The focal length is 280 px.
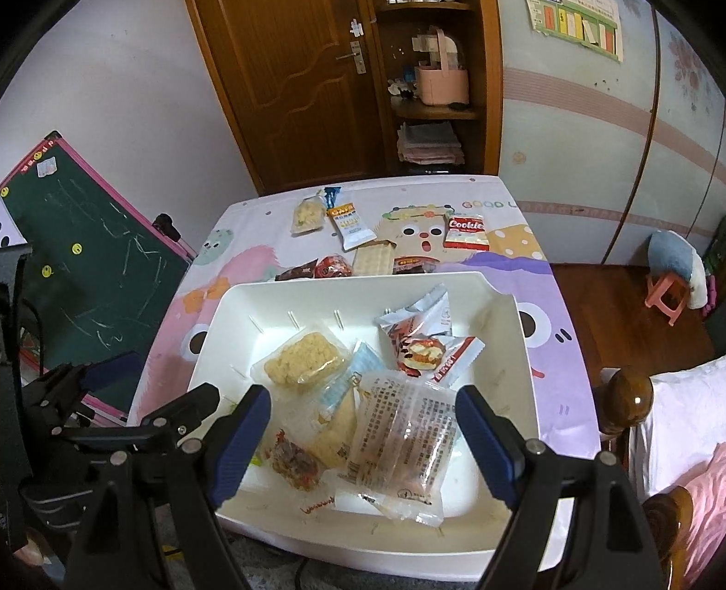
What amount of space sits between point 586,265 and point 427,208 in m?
1.251

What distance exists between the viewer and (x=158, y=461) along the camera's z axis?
62 mm

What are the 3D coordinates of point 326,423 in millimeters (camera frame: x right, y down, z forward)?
(-35, 125, 254)

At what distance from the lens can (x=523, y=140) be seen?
0.751 meters

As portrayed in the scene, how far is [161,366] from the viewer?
36.1 cm

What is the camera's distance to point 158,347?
15.31 inches

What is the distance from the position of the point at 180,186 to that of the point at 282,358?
116.0 centimetres

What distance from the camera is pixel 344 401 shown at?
0.259 m

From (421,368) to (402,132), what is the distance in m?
1.279

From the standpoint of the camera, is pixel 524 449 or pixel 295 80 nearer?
pixel 524 449

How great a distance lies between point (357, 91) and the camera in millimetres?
1179

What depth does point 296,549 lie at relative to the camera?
0.178 m

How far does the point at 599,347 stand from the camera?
873 mm

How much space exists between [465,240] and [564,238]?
3.323 ft

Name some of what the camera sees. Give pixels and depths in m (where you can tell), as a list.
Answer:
- cookie pack (467, 231): 0.411 m
- tablecloth (541, 271): 0.353 m
- clear printed packet (402, 437)
- white bin (505, 312): 0.250 m

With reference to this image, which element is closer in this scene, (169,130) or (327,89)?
(169,130)

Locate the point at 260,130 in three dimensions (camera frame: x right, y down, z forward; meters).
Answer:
(-0.587, -0.965, 1.357)

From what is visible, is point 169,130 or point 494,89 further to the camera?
point 169,130
